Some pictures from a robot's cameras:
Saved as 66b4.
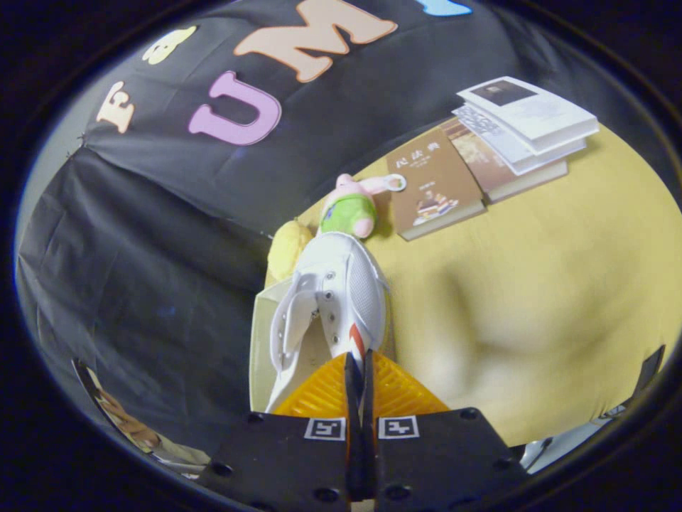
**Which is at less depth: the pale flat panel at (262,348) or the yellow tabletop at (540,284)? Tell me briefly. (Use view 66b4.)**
Should be the yellow tabletop.

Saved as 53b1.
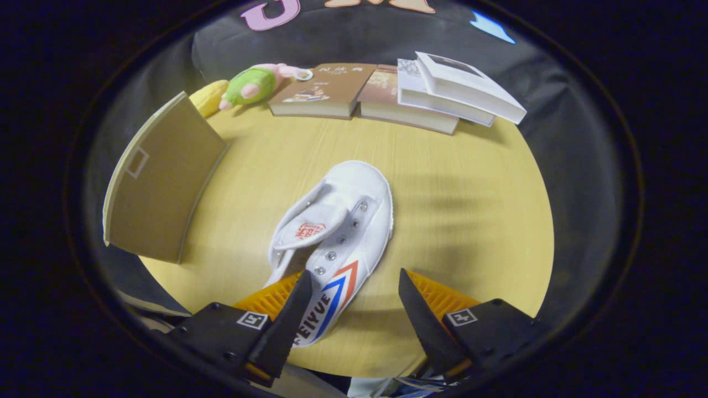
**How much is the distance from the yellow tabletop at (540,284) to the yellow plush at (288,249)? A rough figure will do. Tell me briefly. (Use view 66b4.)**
Best guess: 54 cm.

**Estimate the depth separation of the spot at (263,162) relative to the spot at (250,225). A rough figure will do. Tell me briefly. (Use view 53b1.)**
About 4 cm.

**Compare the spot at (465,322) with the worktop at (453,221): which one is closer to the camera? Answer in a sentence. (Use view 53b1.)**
The spot at (465,322) is closest.

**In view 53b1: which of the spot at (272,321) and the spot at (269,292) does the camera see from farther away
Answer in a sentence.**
The spot at (269,292) lies farther out.

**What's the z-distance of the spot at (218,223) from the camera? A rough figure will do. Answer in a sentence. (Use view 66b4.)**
The camera is 94 cm from the spot at (218,223).

